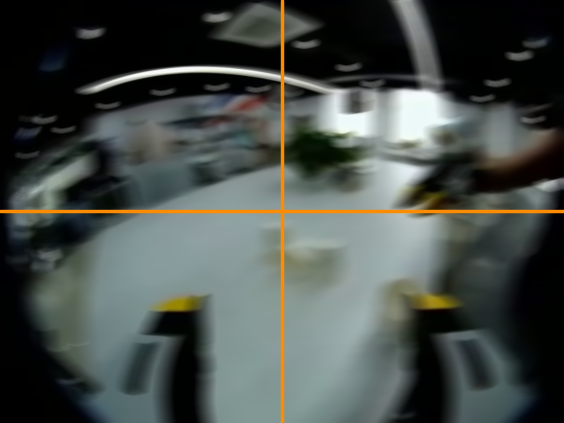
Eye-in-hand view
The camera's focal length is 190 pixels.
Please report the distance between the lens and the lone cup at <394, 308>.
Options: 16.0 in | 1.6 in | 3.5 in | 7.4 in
7.4 in
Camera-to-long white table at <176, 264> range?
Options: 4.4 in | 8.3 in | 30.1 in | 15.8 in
15.8 in
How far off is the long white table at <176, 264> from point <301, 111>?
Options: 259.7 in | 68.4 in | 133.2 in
259.7 in
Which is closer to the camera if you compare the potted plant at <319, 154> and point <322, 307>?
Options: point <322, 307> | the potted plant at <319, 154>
point <322, 307>
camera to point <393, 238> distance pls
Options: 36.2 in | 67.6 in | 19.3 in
19.3 in
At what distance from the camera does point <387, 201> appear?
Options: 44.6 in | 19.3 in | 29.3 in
29.3 in
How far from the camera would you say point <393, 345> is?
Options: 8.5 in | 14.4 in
8.5 in
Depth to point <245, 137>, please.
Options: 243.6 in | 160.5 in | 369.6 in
160.5 in
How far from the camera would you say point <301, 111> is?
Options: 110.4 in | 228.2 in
228.2 in
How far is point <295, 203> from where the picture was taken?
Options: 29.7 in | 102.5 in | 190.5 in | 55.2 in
29.7 in
